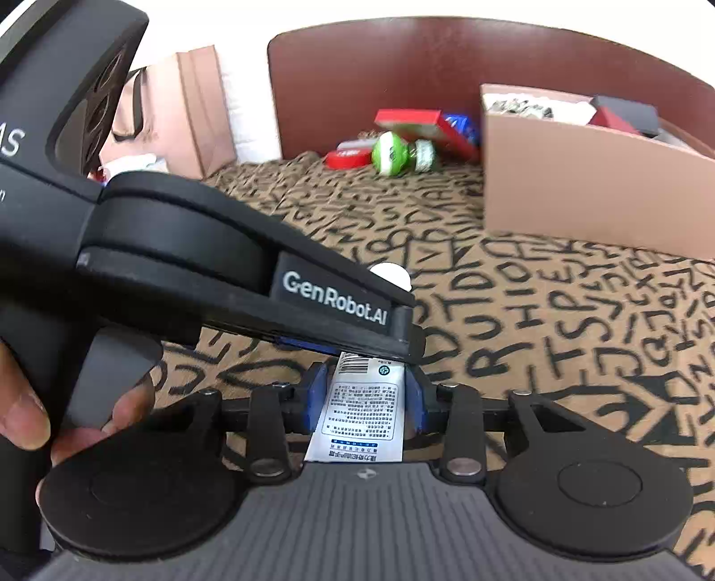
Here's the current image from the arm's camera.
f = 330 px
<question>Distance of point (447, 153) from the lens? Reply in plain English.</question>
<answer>That's 45.0 cm.</answer>
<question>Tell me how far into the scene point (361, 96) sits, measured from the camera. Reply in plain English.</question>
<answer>49.6 cm from the camera.</answer>
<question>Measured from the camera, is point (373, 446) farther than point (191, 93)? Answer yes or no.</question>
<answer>No</answer>
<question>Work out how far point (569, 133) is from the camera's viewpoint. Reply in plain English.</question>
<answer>About 22.2 cm.</answer>
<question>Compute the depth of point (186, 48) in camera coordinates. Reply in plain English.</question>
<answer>Looks like 48.6 cm.</answer>
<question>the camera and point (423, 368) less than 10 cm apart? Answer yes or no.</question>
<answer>No</answer>
